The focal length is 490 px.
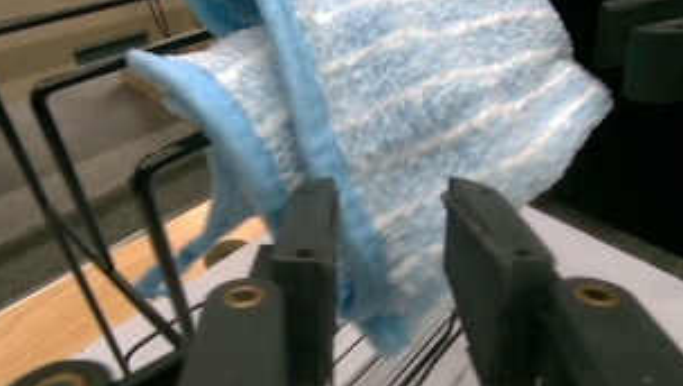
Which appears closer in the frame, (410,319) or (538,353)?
(538,353)

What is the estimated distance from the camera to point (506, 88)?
0.164 m

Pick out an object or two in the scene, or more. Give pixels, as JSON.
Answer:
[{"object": "black wire rack", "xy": [57, 146]}]

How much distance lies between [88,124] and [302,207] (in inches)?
73.07

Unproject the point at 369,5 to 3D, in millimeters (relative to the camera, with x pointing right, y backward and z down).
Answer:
(9, -146, -57)

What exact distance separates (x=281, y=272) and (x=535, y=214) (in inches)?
18.82

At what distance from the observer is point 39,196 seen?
0.187m

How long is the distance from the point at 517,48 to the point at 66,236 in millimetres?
189

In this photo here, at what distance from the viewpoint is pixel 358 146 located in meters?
0.137

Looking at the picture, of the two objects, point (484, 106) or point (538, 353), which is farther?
point (484, 106)

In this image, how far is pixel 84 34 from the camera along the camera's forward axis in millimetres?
1249

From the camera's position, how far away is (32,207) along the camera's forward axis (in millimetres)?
1355

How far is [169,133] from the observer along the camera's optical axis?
5.509 feet

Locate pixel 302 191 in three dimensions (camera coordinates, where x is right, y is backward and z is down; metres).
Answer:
(-0.008, -0.099, 0.000)

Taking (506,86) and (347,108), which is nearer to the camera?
(347,108)

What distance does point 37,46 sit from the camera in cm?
117.9

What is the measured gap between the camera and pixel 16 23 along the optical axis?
159 mm

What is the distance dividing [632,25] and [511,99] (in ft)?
0.168
